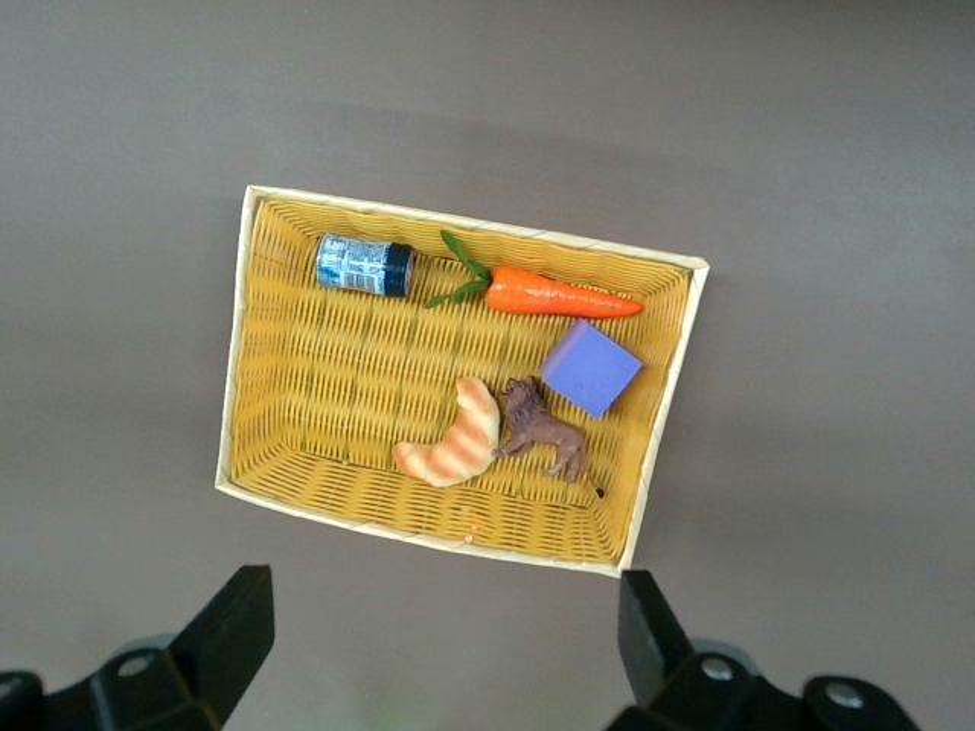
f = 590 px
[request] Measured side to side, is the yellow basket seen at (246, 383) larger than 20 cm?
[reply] yes
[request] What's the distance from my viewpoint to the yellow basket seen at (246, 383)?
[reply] approx. 53.8 cm
